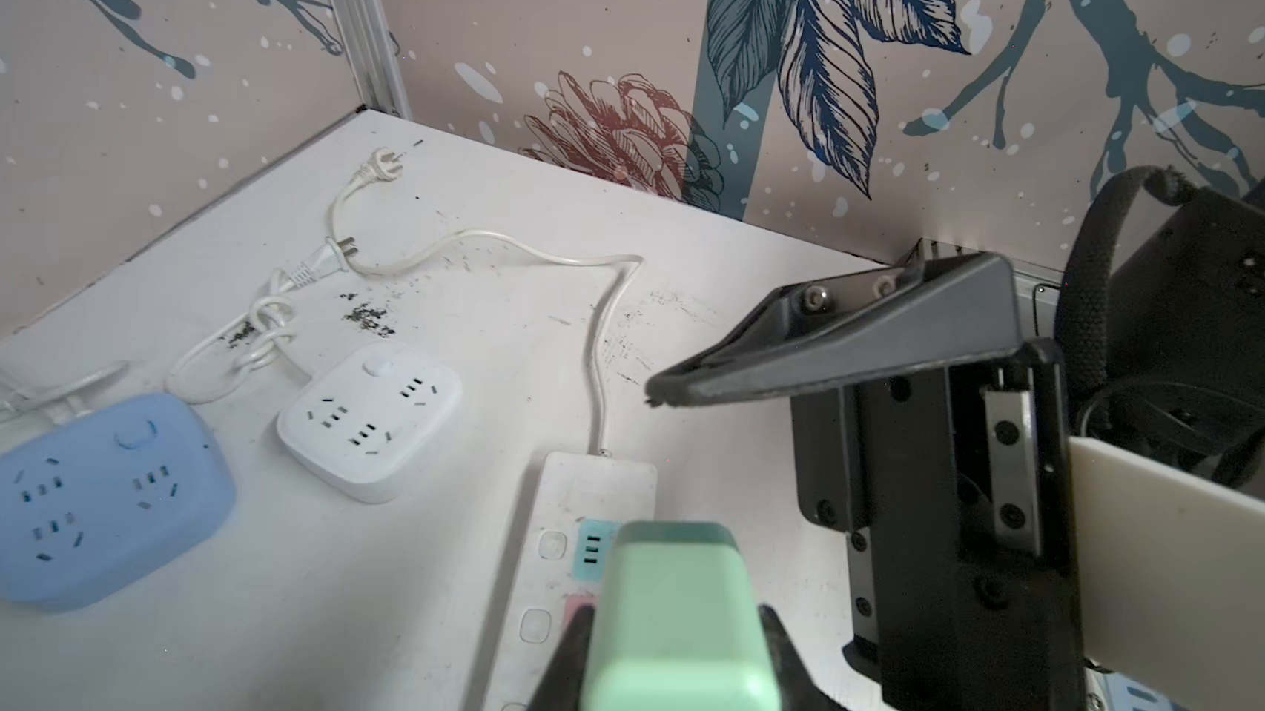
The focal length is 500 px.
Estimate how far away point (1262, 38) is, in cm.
41.0
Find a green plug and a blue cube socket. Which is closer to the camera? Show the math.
Green plug: at (678, 682), depth: about 6.1 cm
Blue cube socket: at (110, 494), depth: about 28.6 cm
Depths: 6.1 < 28.6
Answer: green plug
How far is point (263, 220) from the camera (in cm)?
48.9
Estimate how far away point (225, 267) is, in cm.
44.8
